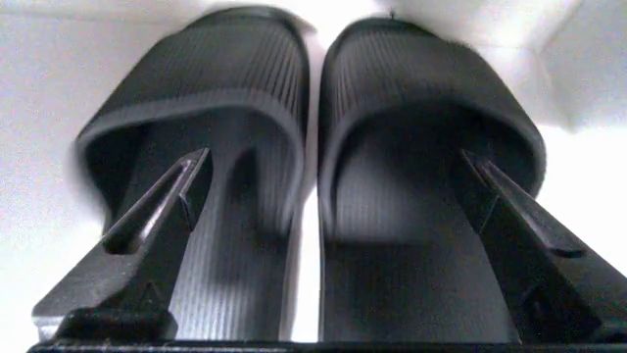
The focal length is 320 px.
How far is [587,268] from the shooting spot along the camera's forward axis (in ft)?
0.239

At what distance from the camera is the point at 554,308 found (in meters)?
0.074

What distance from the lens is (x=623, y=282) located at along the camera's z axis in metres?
0.069

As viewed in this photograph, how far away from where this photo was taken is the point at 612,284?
69mm

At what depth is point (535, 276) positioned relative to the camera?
0.080 meters

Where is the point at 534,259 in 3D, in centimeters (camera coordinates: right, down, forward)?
(5.6, 2.1, 8.0)

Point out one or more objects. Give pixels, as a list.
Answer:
- slippers [245,98]

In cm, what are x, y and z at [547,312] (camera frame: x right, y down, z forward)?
(5.7, 3.3, 7.7)

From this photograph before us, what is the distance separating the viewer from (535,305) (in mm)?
81

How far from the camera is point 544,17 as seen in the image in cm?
20.0

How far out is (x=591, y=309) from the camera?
0.210ft
